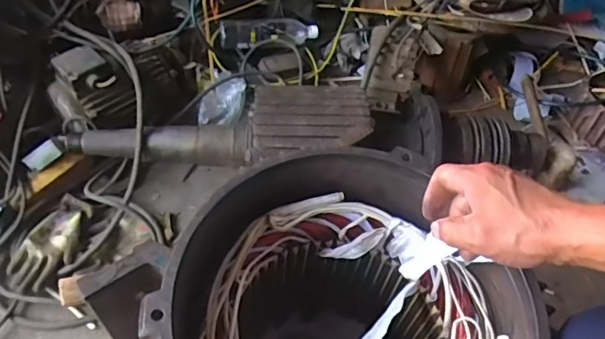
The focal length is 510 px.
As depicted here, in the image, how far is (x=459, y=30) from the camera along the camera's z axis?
3.809 ft

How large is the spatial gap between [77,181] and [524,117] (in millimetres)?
1047

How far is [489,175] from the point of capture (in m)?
0.40

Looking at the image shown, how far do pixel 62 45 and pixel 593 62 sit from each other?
4.427 ft

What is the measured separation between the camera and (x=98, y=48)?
1.06 metres

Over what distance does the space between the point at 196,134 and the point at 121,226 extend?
23.7cm

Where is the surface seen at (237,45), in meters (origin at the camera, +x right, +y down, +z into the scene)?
(-0.157, -0.303, 1.246)

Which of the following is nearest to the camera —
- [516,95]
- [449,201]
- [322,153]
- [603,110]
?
[449,201]

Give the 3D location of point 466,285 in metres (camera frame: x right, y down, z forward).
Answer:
(0.180, 0.127, 0.562)

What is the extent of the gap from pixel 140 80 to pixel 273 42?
0.36 m

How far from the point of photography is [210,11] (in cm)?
119.5

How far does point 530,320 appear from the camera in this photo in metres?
0.48

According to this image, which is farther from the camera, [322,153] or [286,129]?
[286,129]

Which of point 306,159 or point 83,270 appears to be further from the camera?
point 83,270

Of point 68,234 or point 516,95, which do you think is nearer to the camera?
point 68,234

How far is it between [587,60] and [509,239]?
125.6cm

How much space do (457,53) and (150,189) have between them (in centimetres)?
77.9

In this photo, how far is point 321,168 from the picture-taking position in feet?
1.95

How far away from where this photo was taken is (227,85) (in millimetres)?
1181

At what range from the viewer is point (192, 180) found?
3.704ft

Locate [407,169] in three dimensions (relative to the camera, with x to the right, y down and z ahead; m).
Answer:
(0.118, 0.000, 0.575)

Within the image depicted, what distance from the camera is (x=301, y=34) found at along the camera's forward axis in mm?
1286

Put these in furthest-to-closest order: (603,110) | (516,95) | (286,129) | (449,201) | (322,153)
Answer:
1. (516,95)
2. (603,110)
3. (286,129)
4. (322,153)
5. (449,201)
